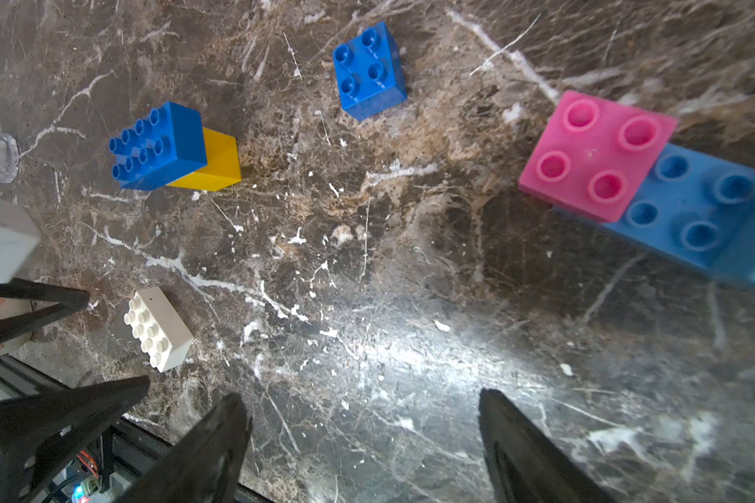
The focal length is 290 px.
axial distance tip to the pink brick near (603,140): 3.5 cm
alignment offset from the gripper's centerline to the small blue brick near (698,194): 11.2 cm right and 5.7 cm up
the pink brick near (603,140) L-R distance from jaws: 7.6 cm right
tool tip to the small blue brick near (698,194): 13.0 cm
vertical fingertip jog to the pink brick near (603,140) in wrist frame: 7.3 cm up
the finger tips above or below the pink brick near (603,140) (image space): below
